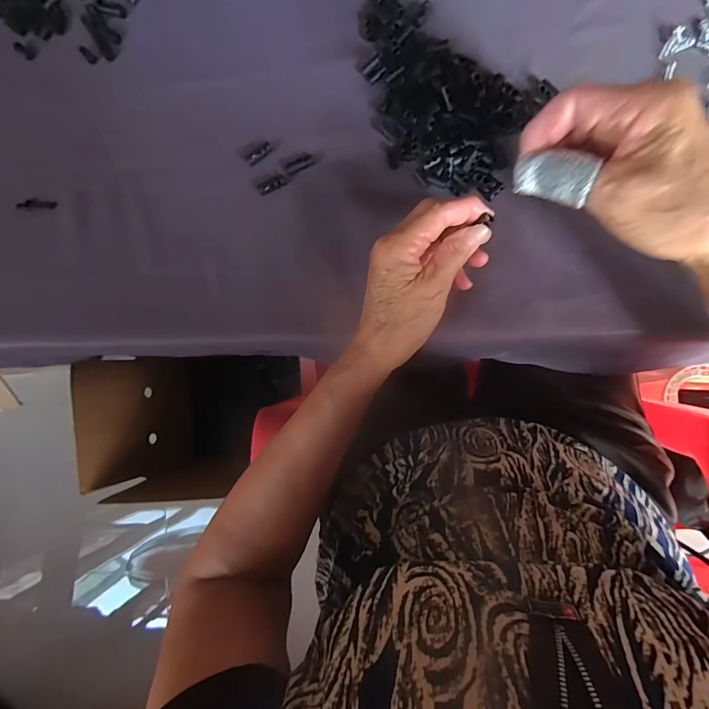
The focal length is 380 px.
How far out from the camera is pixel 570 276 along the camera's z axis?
11.37 inches

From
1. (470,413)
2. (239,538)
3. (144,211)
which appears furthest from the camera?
(470,413)

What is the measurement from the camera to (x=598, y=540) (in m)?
0.24

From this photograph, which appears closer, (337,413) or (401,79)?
(337,413)

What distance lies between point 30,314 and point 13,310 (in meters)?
0.01

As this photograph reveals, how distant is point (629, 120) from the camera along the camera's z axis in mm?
190

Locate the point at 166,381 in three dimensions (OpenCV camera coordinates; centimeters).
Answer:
(-39.1, 6.1, 82.6)

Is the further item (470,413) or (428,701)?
(470,413)

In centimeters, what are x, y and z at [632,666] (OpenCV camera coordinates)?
(13.2, 14.8, 17.0)

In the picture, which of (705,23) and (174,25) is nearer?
(705,23)

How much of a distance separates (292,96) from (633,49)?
10.92 inches

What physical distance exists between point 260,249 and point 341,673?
1.012 feet

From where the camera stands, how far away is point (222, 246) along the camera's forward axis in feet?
1.17

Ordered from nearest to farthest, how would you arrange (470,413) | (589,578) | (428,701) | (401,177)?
(428,701) < (589,578) < (401,177) < (470,413)

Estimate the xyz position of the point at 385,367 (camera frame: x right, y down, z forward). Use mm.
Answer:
(23, 10, 273)

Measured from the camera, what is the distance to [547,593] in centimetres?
21.0

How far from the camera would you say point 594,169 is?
20.2cm

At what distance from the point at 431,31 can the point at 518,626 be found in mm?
430

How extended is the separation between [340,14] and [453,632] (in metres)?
0.46

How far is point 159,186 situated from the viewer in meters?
0.36

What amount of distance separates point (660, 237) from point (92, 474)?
2.642 ft

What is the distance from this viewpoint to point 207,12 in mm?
367

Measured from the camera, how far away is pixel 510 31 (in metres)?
0.32
